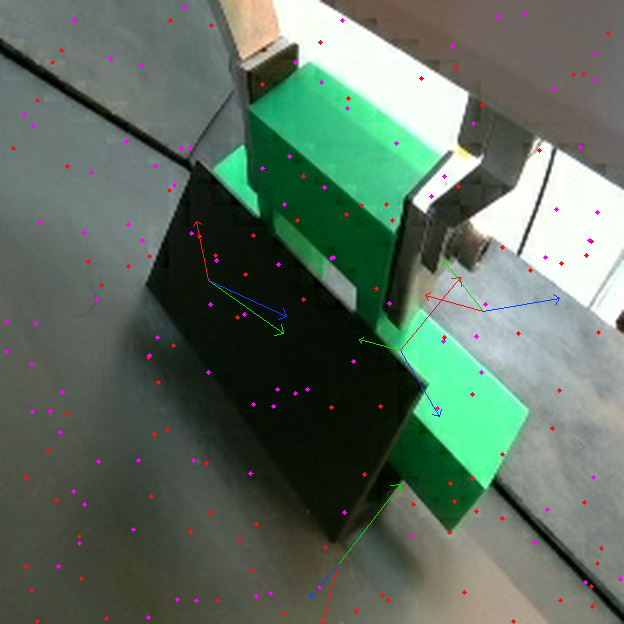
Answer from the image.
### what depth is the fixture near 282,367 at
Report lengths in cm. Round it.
15 centimeters

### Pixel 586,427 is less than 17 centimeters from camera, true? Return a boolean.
false

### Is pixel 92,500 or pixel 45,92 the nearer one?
pixel 92,500

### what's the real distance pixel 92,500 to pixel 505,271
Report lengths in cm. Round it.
43 centimeters

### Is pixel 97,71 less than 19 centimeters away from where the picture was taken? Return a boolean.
false

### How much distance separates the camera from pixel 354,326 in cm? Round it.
13 centimeters

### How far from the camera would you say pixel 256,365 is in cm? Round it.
15 centimeters

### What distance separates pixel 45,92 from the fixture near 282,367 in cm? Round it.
32 centimeters

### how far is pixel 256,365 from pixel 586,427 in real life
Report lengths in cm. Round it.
32 centimeters

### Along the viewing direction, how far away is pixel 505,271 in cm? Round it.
43 centimeters

